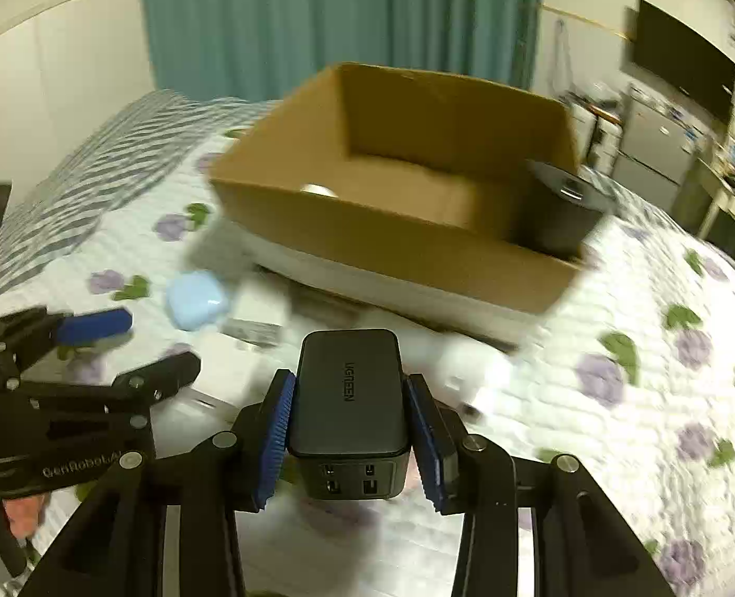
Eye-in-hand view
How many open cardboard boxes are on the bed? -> There is one open cardboard box on the bed.
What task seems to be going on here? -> A gripper is holding a black charger, seemingly to pack items into the box or unpack them from it.
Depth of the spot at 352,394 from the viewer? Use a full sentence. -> The distance from the camera to the spot at 352,394 is 10.6cm.
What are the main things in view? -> In view are a black UGREEN charger, black gripper arms with blue pads, a brown box with a dark object at its right side, a light blue object, several white items, a floral bedspread, a teal curtain and a dark wall-mounted screen.
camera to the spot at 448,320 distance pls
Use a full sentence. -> Relative to the camera, the spot at 448,320 sits at a depth of 18.7cm.
